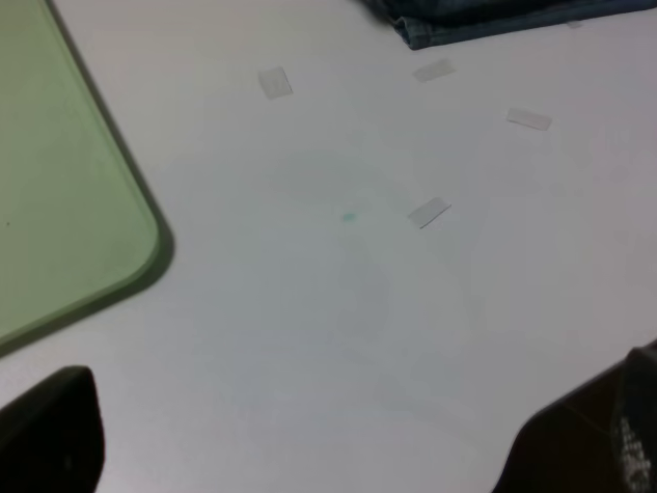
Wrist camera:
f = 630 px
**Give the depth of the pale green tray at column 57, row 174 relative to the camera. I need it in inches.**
15.2 inches

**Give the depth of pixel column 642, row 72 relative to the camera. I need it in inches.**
17.7 inches

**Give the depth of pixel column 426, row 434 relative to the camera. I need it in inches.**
12.4 inches

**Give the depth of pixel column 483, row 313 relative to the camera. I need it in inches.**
13.8 inches

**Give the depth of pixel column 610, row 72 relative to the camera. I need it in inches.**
17.7 inches

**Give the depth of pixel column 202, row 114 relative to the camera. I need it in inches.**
16.7 inches

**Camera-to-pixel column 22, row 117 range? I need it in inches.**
16.1 inches

